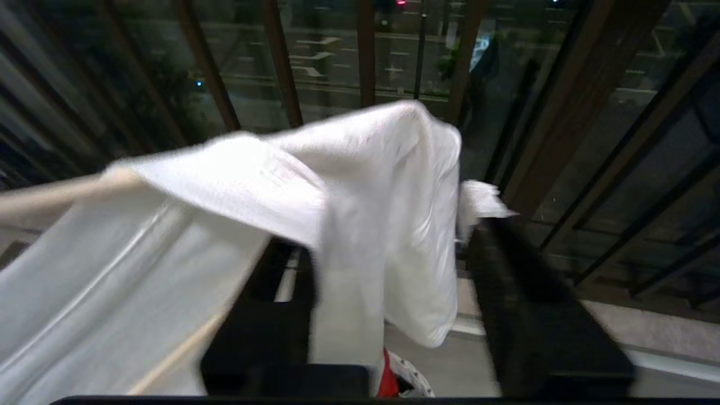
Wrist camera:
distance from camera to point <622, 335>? ~31.4 inches.
